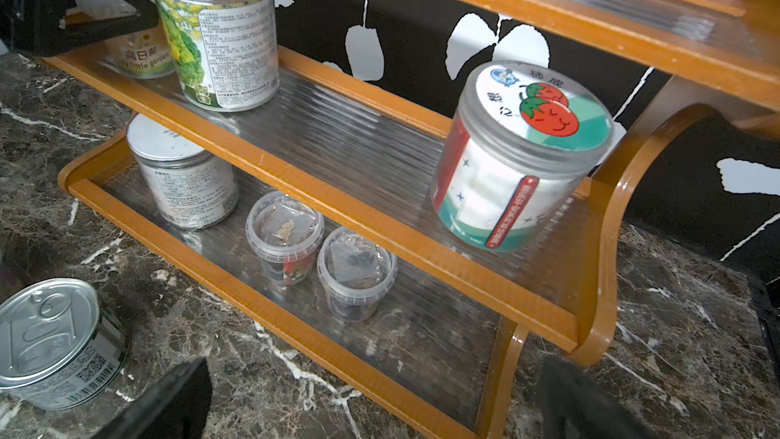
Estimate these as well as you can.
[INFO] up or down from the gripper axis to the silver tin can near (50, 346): down
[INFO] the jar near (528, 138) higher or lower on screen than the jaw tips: higher
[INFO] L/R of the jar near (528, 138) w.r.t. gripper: right
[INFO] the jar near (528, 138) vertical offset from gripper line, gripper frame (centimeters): up 2.9
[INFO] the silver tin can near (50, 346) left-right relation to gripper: left
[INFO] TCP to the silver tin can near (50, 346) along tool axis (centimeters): 10.5
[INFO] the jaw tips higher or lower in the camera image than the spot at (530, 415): higher
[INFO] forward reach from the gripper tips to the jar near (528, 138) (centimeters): 10.0
